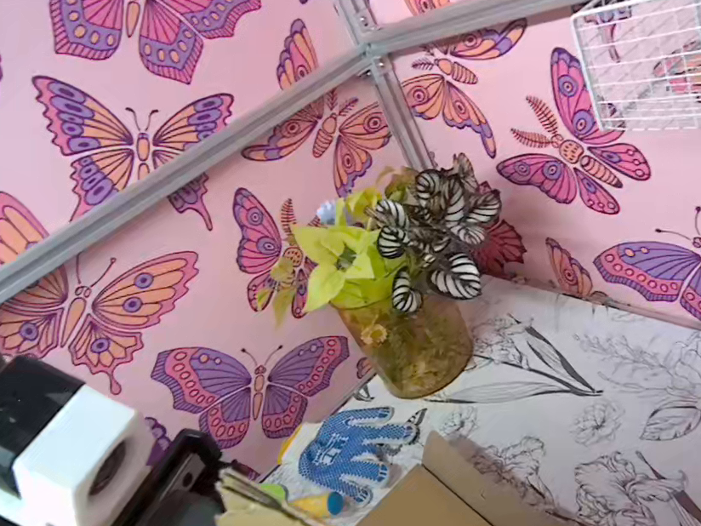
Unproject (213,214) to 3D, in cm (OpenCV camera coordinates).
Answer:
(-18.2, -6.1, 83.0)

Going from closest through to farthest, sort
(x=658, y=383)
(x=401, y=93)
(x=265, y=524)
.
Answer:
1. (x=265, y=524)
2. (x=658, y=383)
3. (x=401, y=93)

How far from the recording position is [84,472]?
178 millimetres

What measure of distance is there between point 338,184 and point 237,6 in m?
0.265

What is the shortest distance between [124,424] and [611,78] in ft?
1.911

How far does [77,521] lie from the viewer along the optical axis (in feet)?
0.602

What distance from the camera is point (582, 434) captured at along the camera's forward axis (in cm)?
60.6

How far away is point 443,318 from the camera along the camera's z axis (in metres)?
0.778

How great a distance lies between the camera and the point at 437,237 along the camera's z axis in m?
0.659

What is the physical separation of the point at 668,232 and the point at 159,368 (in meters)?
0.679

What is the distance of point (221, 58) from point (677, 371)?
684mm

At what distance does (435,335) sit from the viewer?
77.3 centimetres

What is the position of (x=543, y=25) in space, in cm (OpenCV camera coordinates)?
(21.9, -24.8, 63.0)

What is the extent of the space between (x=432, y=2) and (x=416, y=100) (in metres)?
0.164

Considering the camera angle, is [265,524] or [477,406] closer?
[265,524]

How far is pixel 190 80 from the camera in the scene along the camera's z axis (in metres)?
0.795

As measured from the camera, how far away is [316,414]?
0.951m

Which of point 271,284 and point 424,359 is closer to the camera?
point 424,359

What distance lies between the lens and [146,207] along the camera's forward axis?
766 mm

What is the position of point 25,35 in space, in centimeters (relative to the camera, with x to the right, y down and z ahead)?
(-35.8, -23.7, 71.1)

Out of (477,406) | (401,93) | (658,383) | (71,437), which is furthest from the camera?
(401,93)

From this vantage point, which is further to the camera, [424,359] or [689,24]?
[424,359]

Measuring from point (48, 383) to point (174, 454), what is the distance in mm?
85
